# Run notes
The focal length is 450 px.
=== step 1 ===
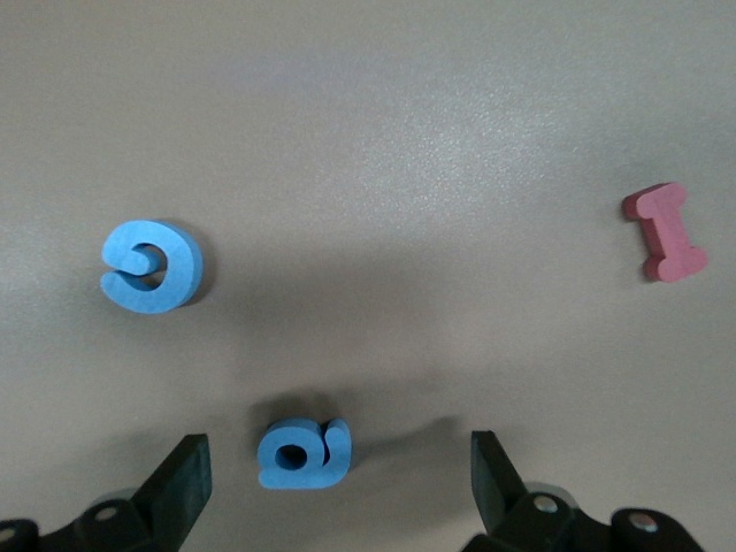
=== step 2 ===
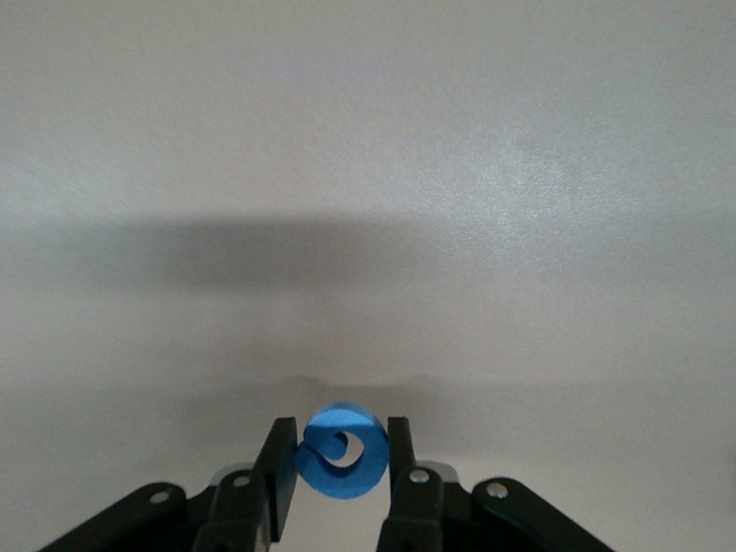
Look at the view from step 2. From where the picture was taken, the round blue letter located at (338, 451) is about fifteen centimetres away.
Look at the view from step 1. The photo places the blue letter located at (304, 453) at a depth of seventeen centimetres.
